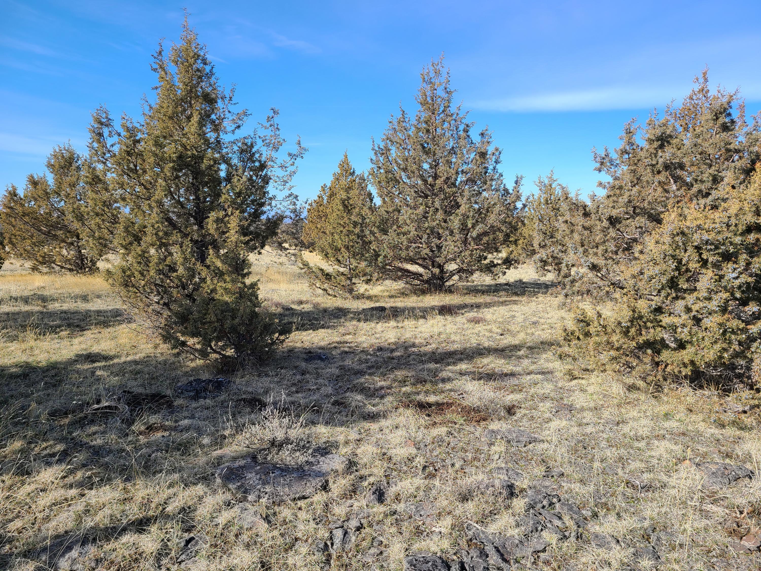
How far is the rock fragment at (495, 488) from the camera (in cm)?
336.4
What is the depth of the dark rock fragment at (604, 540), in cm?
280.7
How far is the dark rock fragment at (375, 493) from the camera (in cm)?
326.3
